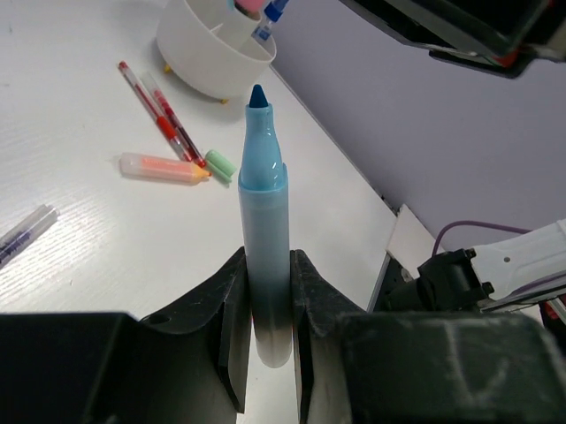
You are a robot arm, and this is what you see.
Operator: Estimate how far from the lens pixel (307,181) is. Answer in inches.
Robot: 22.2 inches.
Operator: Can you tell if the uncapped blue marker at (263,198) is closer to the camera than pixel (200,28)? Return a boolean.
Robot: True
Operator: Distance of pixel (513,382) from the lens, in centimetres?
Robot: 3.1 centimetres.
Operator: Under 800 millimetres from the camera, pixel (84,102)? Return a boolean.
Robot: True
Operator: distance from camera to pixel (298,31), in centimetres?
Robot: 68.7 centimetres.
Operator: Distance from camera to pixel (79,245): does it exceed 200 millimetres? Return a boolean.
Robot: True
